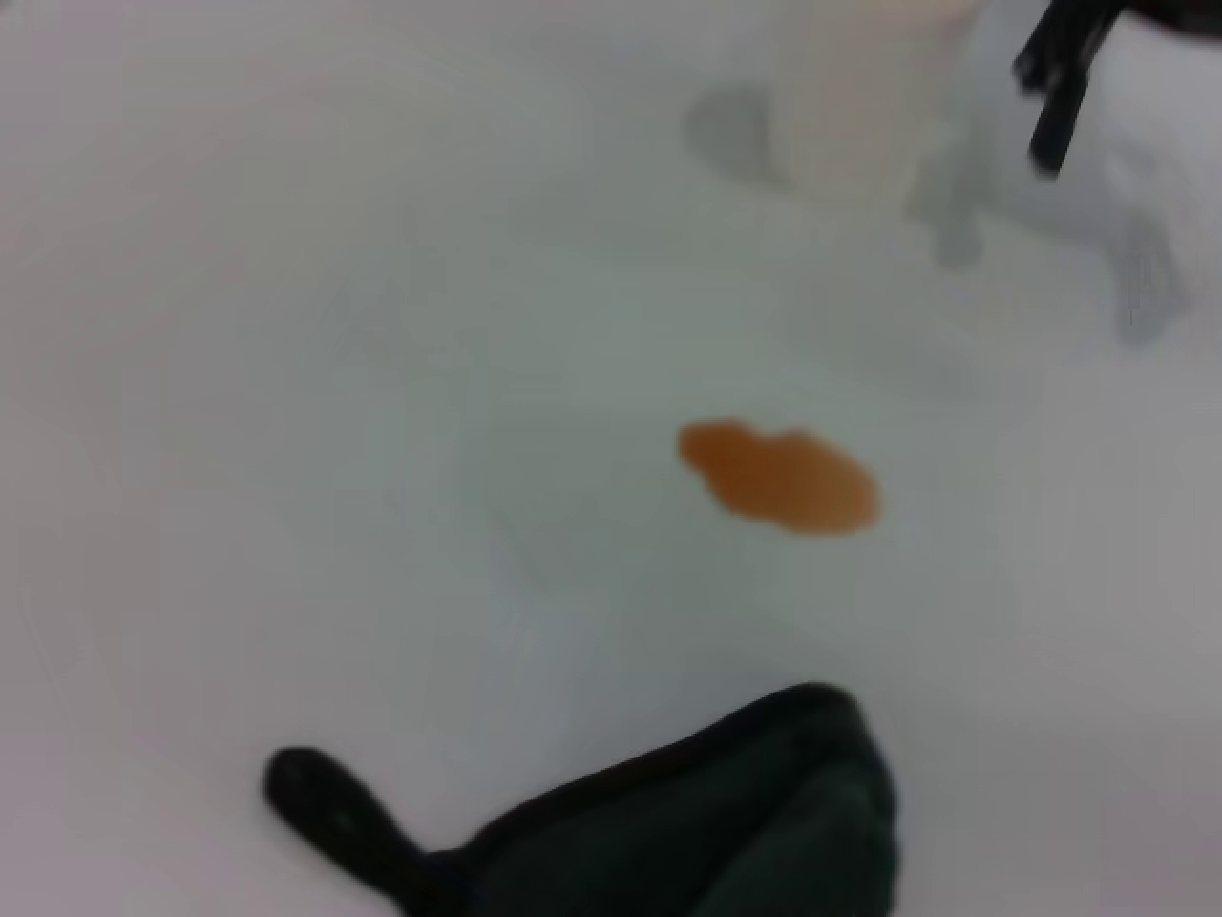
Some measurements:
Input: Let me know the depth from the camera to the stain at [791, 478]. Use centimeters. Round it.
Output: It's 35 cm away.
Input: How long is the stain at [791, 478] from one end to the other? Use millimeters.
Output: Somewhere around 62 mm.
